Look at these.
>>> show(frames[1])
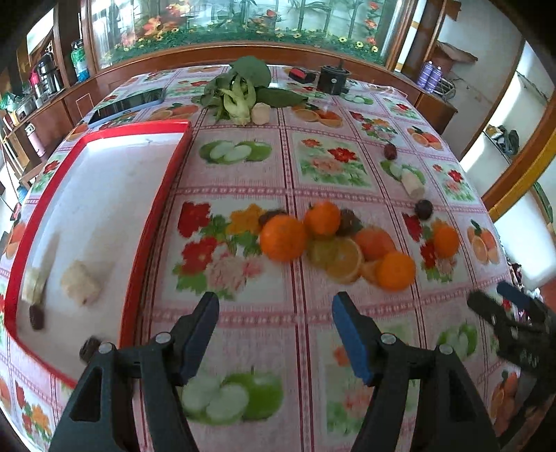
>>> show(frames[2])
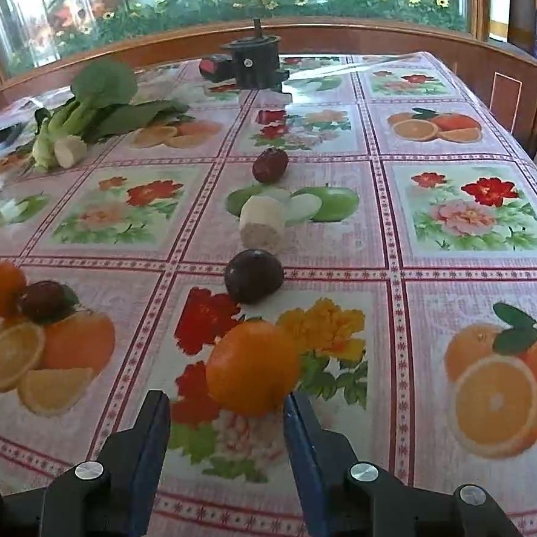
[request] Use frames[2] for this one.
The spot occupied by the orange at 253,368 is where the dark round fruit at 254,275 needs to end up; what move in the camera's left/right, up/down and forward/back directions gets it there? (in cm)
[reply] left: 0.4 / down: 3.6 / back: 3.8
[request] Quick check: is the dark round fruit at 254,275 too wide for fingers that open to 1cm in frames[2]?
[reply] Yes.
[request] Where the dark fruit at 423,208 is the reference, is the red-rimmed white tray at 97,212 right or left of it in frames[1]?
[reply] left
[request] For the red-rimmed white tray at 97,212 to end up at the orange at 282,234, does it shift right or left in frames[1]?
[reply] right
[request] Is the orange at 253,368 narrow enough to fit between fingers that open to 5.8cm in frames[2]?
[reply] Yes.
